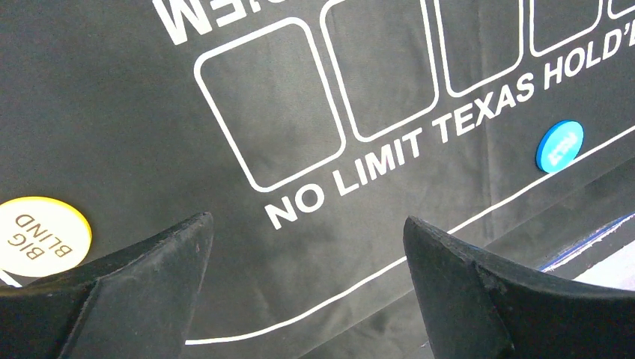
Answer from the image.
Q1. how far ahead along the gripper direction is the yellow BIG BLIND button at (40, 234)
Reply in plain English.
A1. 0.4 in ahead.

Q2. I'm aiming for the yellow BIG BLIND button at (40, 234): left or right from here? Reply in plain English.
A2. That's left.

